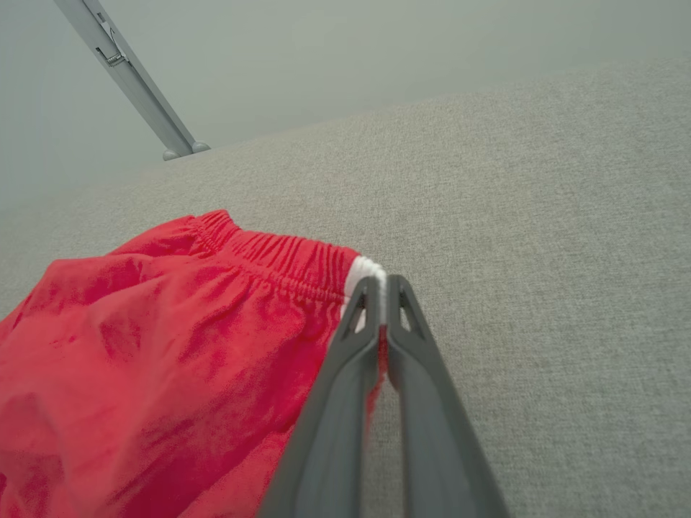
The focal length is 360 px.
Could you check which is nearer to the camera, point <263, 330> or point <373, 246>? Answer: Point <263, 330>
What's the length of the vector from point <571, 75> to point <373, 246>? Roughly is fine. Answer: 23cm
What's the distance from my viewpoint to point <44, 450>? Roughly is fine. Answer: 14cm
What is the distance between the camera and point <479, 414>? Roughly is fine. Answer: 14cm
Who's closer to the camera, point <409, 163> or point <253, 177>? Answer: Point <409, 163>
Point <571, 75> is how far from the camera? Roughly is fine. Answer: 27cm
